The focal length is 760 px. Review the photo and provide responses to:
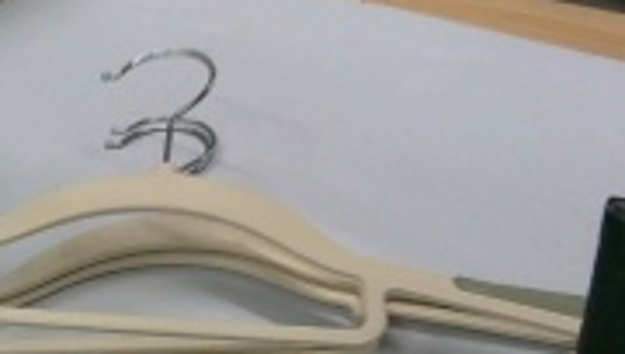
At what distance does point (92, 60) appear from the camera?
431 millimetres

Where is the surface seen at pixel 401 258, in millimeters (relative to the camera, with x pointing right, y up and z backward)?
(33, -32, -304)

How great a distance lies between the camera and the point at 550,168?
349 millimetres

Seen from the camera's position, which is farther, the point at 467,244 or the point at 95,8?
the point at 95,8

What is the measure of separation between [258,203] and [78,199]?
7.2cm

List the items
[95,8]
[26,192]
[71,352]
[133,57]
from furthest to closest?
[95,8]
[133,57]
[26,192]
[71,352]

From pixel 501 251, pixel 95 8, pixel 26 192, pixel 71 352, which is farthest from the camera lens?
pixel 95 8

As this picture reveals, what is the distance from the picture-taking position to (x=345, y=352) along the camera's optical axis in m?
0.260

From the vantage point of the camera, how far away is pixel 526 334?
270 mm

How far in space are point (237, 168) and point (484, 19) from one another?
23.2 cm

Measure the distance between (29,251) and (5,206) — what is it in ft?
0.118

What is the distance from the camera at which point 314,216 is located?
323 millimetres

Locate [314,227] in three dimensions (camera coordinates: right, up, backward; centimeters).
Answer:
(-0.1, -2.0, -30.3)

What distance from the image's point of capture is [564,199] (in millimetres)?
332

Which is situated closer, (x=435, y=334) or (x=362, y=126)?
(x=435, y=334)

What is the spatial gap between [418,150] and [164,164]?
11.7cm

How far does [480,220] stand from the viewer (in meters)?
0.321

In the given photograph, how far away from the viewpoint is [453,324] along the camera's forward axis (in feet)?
0.894

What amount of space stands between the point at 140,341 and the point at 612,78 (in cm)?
27.5

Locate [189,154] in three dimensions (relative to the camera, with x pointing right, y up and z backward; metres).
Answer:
(-0.060, 0.011, -0.357)

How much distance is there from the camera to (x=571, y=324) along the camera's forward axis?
27.0 centimetres

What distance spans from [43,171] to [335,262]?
0.152 metres

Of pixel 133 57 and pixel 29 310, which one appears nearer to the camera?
pixel 29 310
